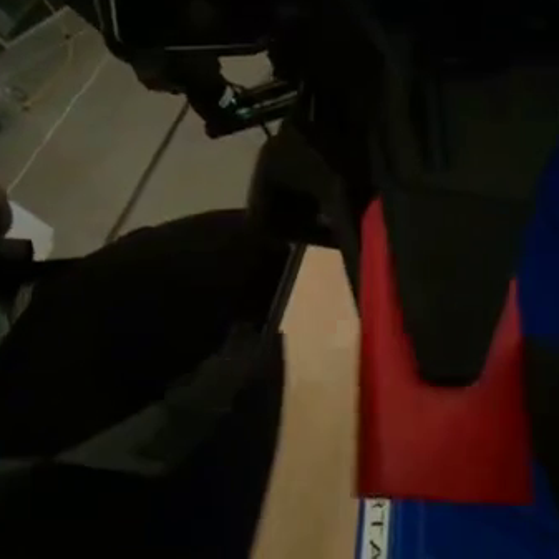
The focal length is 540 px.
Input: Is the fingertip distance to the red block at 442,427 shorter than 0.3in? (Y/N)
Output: N.
